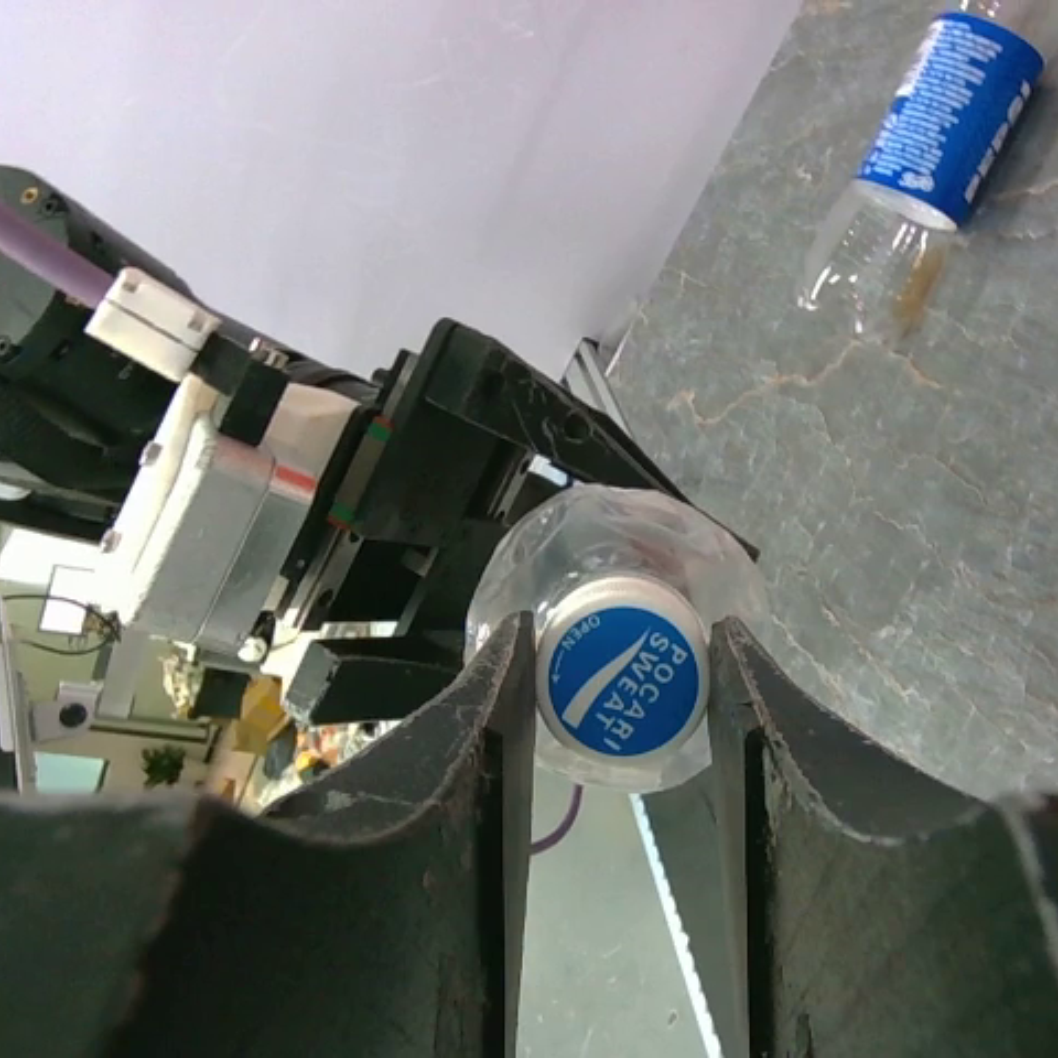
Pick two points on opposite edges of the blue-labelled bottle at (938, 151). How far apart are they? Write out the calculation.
Actual span ≈ 5.3 cm
Opposite edges: (883, 122), (987, 177)
Span in pixels = sqrt((987 - 883)^2 + (177 - 122)^2) = 118 px
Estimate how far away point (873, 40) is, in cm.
52.6
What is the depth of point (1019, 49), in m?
0.370
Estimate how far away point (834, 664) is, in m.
0.425
